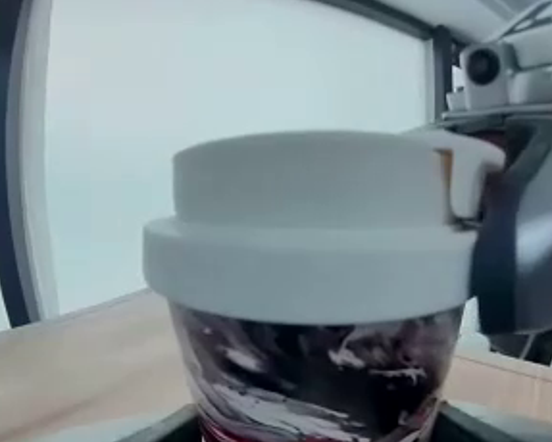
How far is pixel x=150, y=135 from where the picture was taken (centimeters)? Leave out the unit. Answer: 91
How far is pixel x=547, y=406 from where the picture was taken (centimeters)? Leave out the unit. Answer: 17
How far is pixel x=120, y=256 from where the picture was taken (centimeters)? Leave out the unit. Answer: 90
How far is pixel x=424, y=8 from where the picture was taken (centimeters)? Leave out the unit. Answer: 107
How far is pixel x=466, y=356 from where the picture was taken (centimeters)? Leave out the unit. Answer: 28
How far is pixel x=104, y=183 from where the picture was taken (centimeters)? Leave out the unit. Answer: 87
